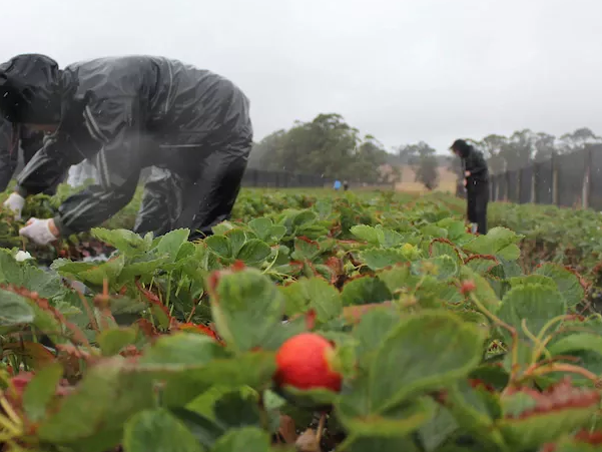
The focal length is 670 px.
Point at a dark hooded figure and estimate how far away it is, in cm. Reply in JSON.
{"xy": [129, 140], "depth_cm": 254.6}
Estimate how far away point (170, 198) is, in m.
3.293
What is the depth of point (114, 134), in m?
2.509
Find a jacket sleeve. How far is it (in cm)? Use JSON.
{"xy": [106, 166], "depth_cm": 250.8}
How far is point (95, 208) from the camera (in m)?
2.412
